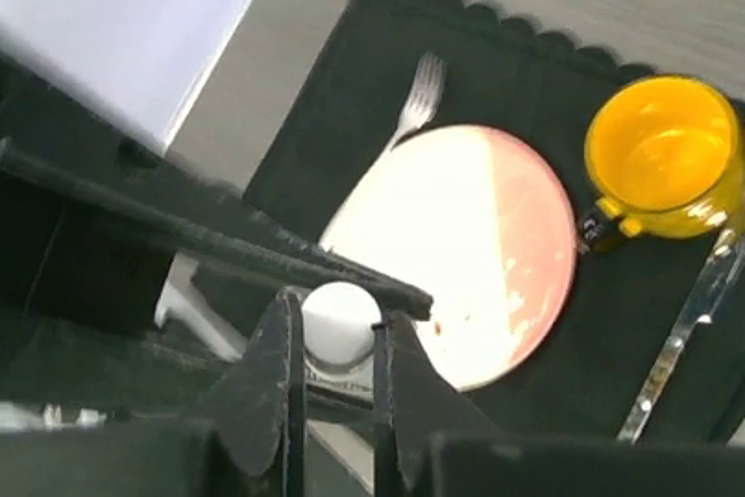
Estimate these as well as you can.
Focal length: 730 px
**Question:** To push the white cap near <342, 315> toward the yellow cup near <666, 141>, which side of the white cap near <342, 315> does my hand go on, right or left, from the camera's view?
A: right
B: left
**Answer:** B

**Question:** Suppose the white cap near <342, 315> and the yellow cup near <666, 141> swapped positions. From the camera's view, which side of the yellow cup near <666, 141> would the white cap near <342, 315> sit on, left or right?
A: right
B: left
**Answer:** A

